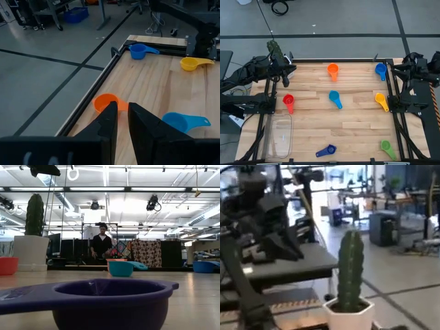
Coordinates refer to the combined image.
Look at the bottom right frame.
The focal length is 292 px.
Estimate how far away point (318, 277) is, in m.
1.227
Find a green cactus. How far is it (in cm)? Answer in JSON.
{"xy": [349, 307], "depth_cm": 81.7}
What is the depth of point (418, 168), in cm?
450.8
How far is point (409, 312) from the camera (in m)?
2.874
